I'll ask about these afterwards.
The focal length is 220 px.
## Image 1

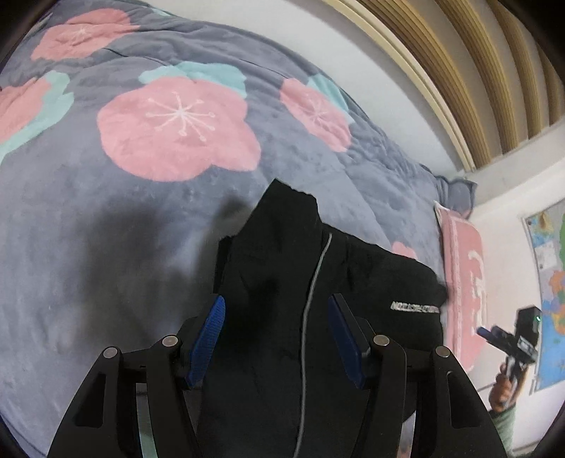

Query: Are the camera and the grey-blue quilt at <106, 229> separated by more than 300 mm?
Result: no
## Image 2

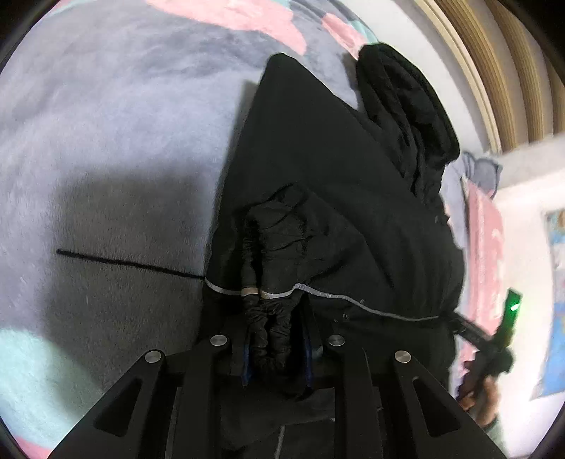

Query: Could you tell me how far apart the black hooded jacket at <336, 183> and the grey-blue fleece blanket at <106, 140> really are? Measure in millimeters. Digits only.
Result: 150
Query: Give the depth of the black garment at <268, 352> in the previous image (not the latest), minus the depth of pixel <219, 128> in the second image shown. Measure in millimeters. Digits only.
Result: 48
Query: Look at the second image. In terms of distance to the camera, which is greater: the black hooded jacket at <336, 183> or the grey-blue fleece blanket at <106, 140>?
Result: black hooded jacket
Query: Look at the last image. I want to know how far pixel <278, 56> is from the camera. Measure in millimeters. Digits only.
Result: 127
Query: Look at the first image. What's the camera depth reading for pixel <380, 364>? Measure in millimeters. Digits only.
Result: 60
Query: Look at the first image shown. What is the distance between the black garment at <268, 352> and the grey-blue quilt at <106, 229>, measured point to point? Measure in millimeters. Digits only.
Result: 196
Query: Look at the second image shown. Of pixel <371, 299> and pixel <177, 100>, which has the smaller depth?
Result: pixel <177, 100>
